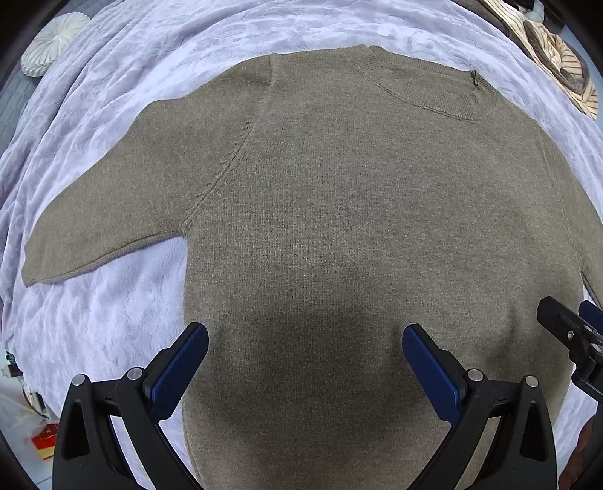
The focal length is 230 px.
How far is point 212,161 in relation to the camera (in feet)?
0.679

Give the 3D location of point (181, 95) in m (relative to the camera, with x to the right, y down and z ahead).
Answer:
(-0.175, -0.231, 0.245)

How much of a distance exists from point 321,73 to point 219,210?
226 millimetres

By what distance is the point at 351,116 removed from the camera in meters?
0.209

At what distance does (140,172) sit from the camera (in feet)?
0.710

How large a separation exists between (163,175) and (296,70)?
0.216 m

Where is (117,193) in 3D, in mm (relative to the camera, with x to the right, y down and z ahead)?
(-228, -76, 212)

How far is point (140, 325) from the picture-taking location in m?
0.171

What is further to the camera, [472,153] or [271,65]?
[271,65]

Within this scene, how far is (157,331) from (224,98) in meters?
0.278

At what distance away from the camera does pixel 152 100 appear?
25.0cm

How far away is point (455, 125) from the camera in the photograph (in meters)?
0.201

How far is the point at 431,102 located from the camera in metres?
0.215

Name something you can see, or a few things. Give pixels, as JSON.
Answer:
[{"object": "red box", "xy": [45, 439]}, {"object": "lilac bedspread", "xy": [124, 75]}, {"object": "taupe knit sweater", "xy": [339, 210]}, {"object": "striped cream garment", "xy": [554, 56]}, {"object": "round white pleated cushion", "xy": [52, 41]}]

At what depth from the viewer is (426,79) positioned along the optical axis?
23.1 centimetres

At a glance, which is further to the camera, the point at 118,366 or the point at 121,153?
the point at 121,153

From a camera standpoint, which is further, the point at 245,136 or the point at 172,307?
the point at 245,136

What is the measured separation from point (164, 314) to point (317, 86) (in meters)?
0.298
